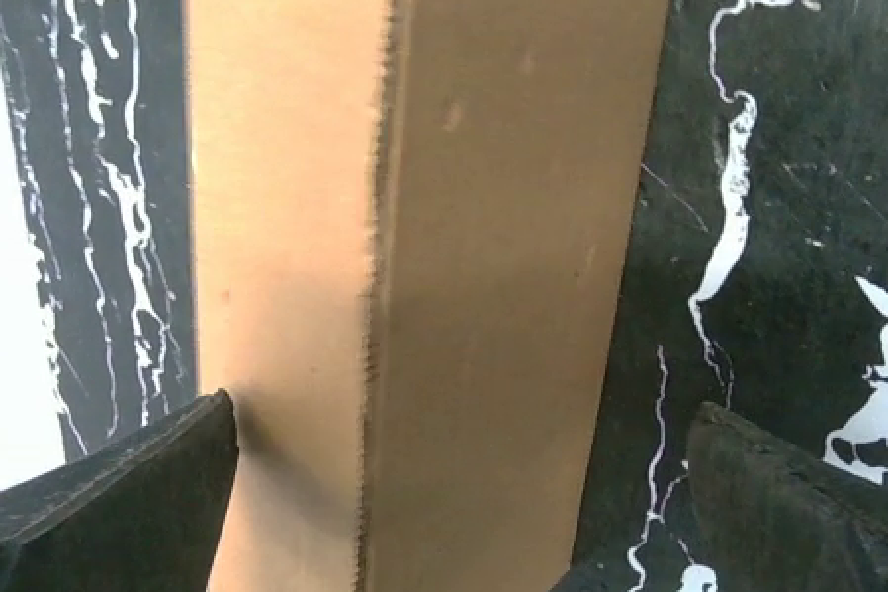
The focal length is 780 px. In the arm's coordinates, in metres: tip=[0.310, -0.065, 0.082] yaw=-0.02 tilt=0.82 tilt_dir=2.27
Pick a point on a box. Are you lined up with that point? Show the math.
Box: pixel (428, 20)
Where the gripper would land if it went straight down: (458, 420)
Error right in the image ≈ 0.010 m (as if seen from straight overhead; perspective puts the point's pixel left of the landing spot)
Error up in the image ≈ 0.070 m
Image right, in the arm's axes = (cos(yaw), sin(yaw)) = (cos(-0.02), sin(-0.02)) = (1.000, -0.020)
Image up, in the arm's axes = (-sin(yaw), cos(yaw)) = (0.020, 1.000)
Move = error right * image right + error up * image up = 0.010 * (1.000, -0.020) + 0.070 * (0.020, 1.000) = (0.011, 0.070) m
Target = tip + move = (0.310, -0.065) + (0.011, 0.070) = (0.321, 0.005) m
Length of the move = sqrt(0.011^2 + 0.070^2) = 0.071 m
Lined up (within 0.02 m)? 0.071 >= 0.02, so no
